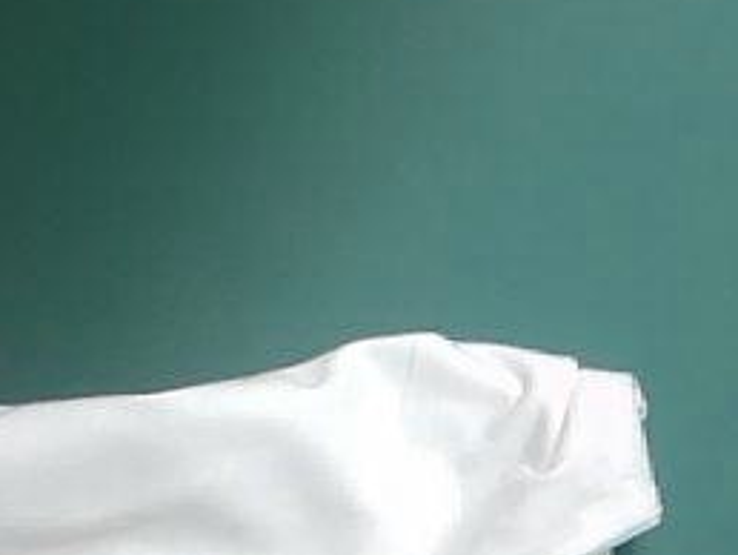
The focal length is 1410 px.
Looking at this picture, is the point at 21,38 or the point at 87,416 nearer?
the point at 87,416

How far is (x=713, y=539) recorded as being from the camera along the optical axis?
0.415 meters

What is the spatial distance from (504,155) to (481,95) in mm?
24

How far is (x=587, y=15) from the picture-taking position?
1.633ft

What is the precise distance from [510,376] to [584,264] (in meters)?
0.059

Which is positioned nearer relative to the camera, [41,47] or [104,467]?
[104,467]

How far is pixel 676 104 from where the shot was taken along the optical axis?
1.581ft

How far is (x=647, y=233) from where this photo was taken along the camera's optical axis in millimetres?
460

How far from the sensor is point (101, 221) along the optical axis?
1.521 feet

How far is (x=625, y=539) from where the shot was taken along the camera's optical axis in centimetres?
39.4

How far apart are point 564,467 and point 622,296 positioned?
0.075m

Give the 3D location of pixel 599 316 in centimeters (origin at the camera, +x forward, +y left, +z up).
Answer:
(44.8, -7.3, -1.2)

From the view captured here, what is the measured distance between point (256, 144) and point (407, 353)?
99mm

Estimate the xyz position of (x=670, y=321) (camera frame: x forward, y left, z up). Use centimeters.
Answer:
(44.7, -9.7, -1.4)

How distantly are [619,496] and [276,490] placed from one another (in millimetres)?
96

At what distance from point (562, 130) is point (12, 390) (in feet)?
0.631

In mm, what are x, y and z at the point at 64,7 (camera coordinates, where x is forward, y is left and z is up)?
(499, 99, 89)

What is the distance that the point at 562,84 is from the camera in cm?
48.6

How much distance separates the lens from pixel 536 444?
15.86 inches

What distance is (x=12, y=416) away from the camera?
0.409 m

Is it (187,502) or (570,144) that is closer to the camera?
(187,502)
